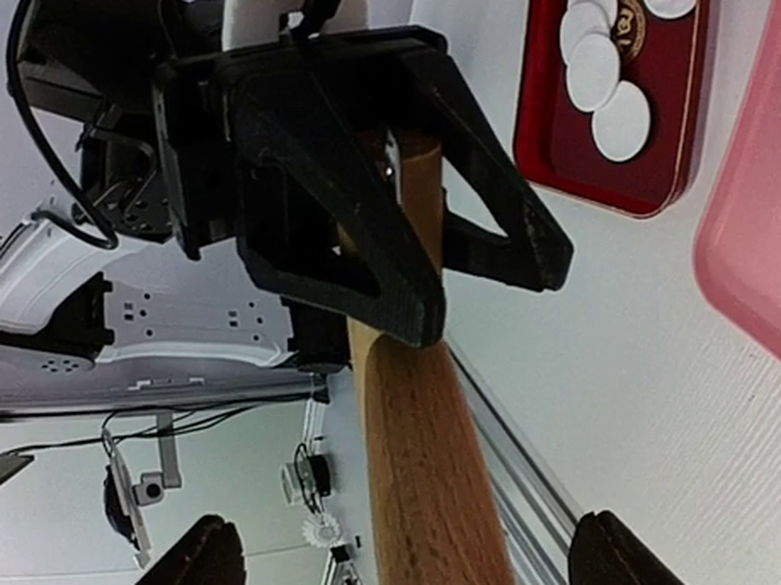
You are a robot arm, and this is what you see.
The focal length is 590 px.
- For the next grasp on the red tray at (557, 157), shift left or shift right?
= right
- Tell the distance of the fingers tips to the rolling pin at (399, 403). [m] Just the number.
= 0.037
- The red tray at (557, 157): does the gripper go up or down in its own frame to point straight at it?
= down
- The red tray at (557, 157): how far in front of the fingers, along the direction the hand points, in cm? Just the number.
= 36.1
